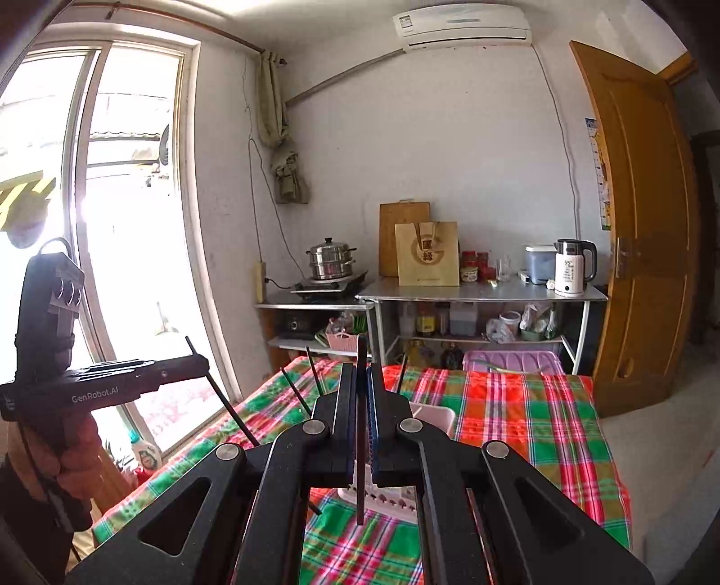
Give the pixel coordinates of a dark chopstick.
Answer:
(361, 353)

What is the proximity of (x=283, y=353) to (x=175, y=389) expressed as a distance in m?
1.032

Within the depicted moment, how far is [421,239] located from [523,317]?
2.346 feet

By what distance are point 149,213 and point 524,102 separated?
328.4 centimetres

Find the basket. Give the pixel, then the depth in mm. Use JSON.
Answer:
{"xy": [431, 413], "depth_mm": 326}

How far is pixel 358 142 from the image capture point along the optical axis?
1537mm

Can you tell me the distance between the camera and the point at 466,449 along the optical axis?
70 mm

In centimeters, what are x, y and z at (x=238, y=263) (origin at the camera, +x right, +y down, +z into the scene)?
(-66.5, -21.1, 143.5)

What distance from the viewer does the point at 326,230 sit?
1794mm

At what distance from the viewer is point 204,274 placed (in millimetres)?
1279

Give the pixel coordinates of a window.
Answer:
(126, 251)

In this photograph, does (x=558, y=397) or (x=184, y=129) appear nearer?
(x=558, y=397)

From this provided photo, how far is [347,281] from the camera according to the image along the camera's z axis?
141.7 cm

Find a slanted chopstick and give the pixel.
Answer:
(229, 405)

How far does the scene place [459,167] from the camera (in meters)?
1.367

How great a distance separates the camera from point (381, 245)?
1637 millimetres

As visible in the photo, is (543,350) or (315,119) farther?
(315,119)

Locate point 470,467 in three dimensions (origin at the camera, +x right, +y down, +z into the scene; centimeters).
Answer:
(3.2, 4.7, 6.3)

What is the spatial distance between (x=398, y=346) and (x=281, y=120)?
1.599m

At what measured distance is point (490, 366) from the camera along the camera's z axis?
1261 millimetres
